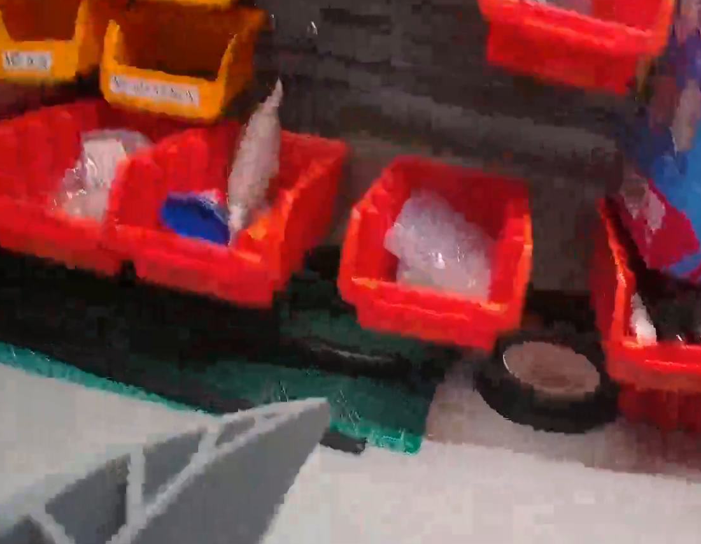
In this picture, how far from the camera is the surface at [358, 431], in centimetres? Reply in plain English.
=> From the lens, the surface at [358, 431] is about 45.1 cm away.
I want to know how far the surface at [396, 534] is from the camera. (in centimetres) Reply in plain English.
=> Measured from the camera, the surface at [396, 534] is 36.3 cm away.
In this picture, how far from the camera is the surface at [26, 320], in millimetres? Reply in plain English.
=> The surface at [26, 320] appears at a camera distance of 540 mm.
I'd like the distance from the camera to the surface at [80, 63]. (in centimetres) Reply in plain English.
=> The camera is separated from the surface at [80, 63] by 50.9 cm.
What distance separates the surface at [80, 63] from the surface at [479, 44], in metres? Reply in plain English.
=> The actual distance between the surface at [80, 63] and the surface at [479, 44] is close to 0.313 m.
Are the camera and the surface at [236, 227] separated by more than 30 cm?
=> Yes
